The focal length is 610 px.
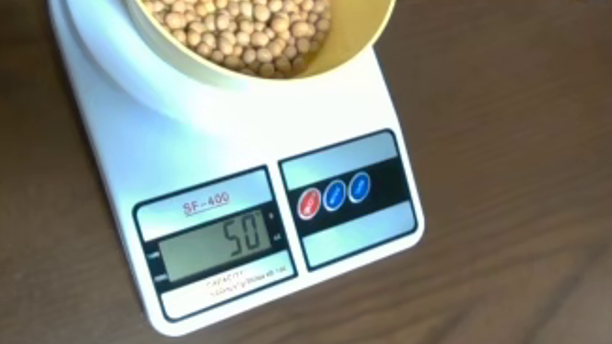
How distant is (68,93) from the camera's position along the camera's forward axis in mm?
278

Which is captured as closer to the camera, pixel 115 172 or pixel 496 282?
pixel 115 172

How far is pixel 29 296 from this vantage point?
251 mm

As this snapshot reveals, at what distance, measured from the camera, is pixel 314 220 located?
29.7 cm

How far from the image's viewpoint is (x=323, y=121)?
11.98 inches

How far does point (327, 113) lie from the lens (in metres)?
0.306

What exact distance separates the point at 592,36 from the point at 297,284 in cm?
27.2

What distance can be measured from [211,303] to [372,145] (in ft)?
0.373

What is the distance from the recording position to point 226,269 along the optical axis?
0.903 ft

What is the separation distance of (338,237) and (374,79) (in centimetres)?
8.3

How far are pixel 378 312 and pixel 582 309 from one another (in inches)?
5.45

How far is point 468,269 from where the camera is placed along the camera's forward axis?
1.150 feet

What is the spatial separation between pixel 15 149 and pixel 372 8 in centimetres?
16.8

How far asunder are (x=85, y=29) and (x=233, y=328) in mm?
151

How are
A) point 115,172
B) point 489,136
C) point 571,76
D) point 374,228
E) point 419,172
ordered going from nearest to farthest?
1. point 115,172
2. point 374,228
3. point 419,172
4. point 489,136
5. point 571,76

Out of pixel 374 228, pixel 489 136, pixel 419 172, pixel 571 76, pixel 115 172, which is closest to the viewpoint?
pixel 115 172

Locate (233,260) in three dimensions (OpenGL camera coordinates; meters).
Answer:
(-0.034, -0.041, -0.278)

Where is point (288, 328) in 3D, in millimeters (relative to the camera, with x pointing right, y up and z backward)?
(-9, -77, -299)

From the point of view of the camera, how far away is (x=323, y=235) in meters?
0.298

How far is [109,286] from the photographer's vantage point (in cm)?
26.7

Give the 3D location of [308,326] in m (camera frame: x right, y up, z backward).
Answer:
(0.001, -0.077, -0.304)

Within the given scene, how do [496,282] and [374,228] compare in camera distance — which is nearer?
[374,228]

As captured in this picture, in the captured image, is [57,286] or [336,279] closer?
[57,286]
